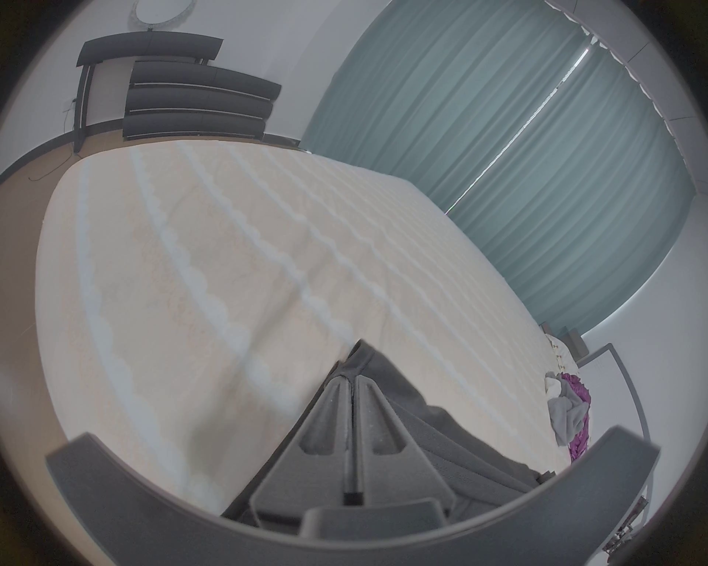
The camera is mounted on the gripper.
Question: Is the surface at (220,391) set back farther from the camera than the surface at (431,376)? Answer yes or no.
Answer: no

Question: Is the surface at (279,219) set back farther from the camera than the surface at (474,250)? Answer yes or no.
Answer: no

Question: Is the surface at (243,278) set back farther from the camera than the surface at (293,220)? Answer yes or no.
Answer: no

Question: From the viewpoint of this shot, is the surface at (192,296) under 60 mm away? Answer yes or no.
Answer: no

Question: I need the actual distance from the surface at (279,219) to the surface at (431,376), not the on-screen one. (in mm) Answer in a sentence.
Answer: The distance is about 259 mm.

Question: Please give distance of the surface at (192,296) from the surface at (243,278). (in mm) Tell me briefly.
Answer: Straight line: 43 mm.

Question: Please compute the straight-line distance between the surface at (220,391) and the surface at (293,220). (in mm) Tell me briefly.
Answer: Close to 203 mm.

